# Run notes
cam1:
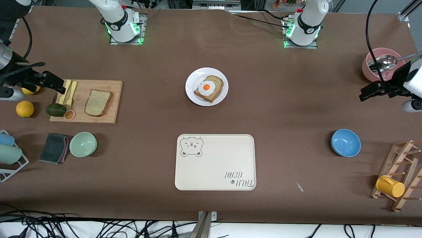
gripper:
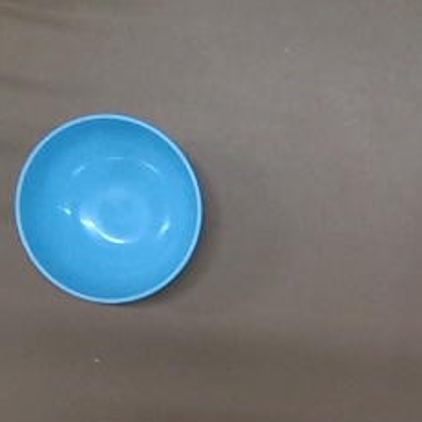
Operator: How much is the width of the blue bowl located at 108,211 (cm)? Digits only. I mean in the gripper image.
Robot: 13.6
